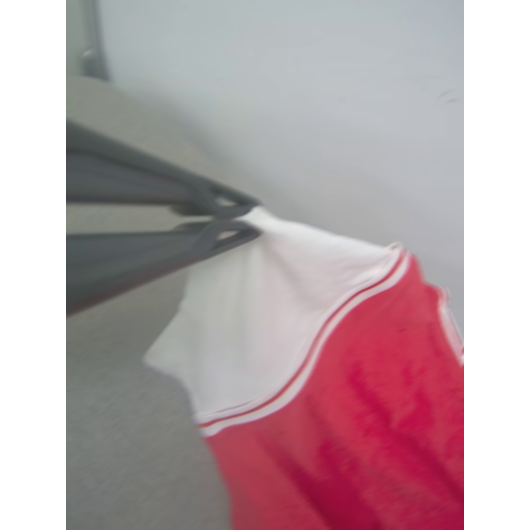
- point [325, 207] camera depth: 51cm
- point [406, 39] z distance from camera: 28cm
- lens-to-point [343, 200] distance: 48cm
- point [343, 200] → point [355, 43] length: 24cm
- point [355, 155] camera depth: 41cm
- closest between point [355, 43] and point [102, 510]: point [102, 510]
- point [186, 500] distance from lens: 27cm
